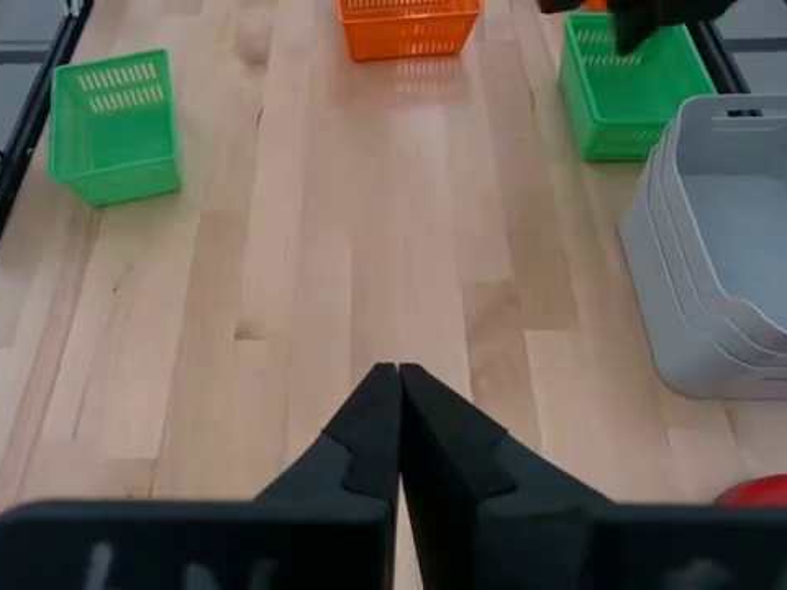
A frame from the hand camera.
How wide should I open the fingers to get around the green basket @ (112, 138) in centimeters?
around 11.8 cm
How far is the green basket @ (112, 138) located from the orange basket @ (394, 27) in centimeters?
around 32.3 cm
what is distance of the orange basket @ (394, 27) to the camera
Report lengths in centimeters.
around 57.1 cm
